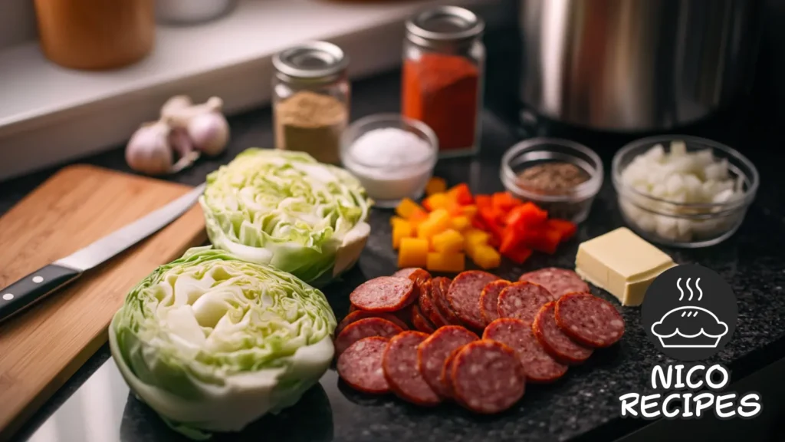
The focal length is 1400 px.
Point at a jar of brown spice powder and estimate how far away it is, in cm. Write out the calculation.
Pixel: (310, 100)
Endpoints: (310, 43), (316, 159)
Size in the image = √((316 − 310)² + (159 − 43)²) = 116 px
Real size ≈ 9.6 cm
Distance = focal length × real size ÷ size in the image = 1400 × 9.6 ÷ 116 = 115.9 cm
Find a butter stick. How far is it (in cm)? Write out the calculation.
Pixel: (621, 264)
Endpoints: (576, 255), (675, 265)
Size in the image = √((675 − 576)² + (265 − 255)²) = 100 px
Real size ≈ 7.5 cm
Distance = focal length × real size ÷ size in the image = 1400 × 7.5 ÷ 100 = 105.0 cm
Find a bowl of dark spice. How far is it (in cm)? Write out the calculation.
Pixel: (553, 176)
Endpoints: (501, 158), (598, 191)
Size in the image = √((598 − 501)² + (191 − 158)²) = 102 px
Real size ≈ 8.3 cm
Distance = focal length × real size ÷ size in the image = 1400 × 8.3 ÷ 102 = 113.9 cm
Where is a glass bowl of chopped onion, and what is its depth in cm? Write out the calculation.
Pixel: (684, 189)
Endpoints: (613, 179), (754, 198)
Size in the image = √((754 − 613)² + (198 − 179)²) = 142 px
Real size ≈ 11.2 cm
Distance = focal length × real size ÷ size in the image = 1400 × 11.2 ÷ 142 = 110.4 cm
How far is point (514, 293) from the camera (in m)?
1.005
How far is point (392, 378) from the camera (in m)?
0.941
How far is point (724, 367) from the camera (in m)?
0.982
